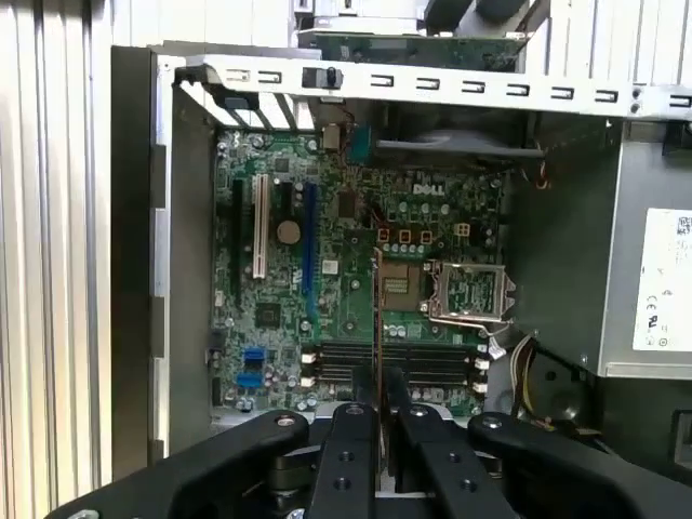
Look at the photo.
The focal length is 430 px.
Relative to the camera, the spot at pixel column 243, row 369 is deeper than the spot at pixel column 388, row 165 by 7.8 cm.
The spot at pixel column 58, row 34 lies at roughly 36.0 cm from the camera.
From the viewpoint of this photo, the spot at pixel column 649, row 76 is 37.4 cm away.
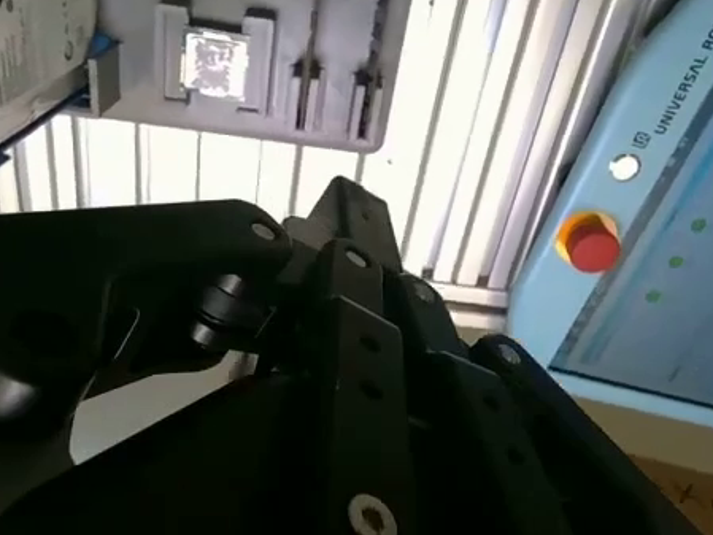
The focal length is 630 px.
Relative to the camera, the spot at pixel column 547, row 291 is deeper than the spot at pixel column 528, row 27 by 6.0 cm.
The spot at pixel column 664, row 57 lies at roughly 33.2 cm from the camera.
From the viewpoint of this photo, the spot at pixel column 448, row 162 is 39.7 cm away.
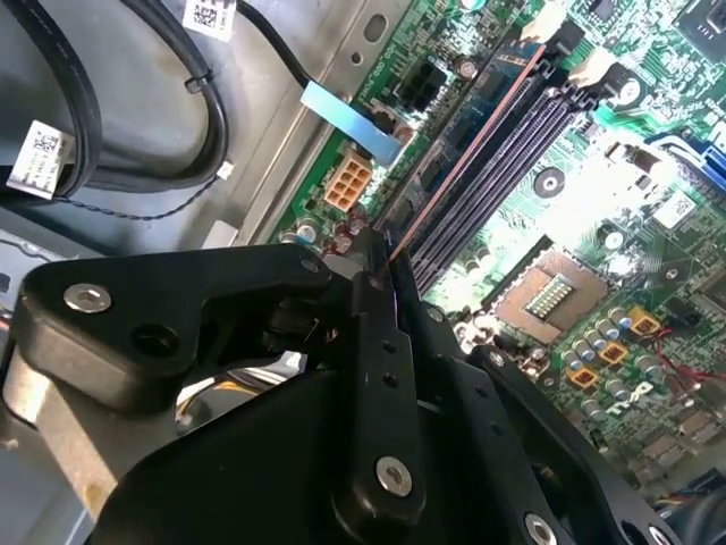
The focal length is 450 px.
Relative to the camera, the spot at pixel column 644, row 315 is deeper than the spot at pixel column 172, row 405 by 12.4 cm.
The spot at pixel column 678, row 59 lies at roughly 15.0 cm from the camera.
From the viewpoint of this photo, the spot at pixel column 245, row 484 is 6.0 cm away.
